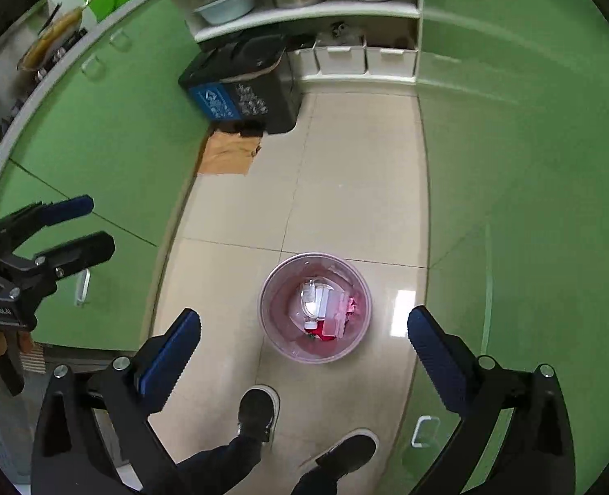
What is the depth value of the spot at (x=191, y=135)?

90.8 cm

Give me the depth of the spot at (x=230, y=434).

65.1 cm

What's the spatial distance between the spot at (x=191, y=135) and the spot at (x=294, y=451)?

124.2 cm

